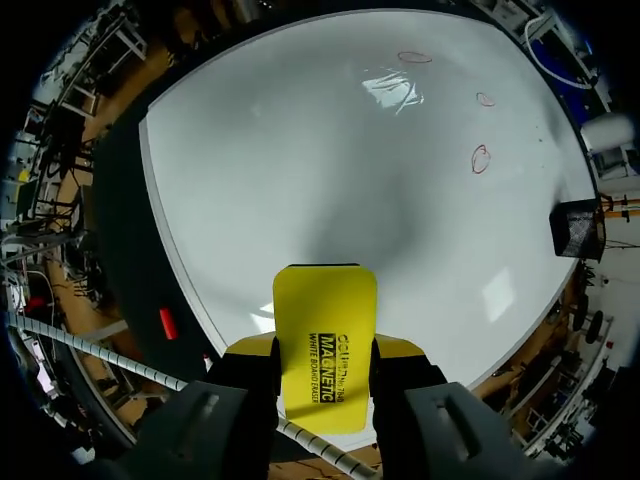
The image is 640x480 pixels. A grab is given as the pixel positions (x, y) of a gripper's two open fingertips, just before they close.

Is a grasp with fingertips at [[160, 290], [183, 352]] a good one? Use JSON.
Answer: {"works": true}

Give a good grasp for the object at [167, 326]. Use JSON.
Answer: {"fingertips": [[162, 297], [178, 345]]}

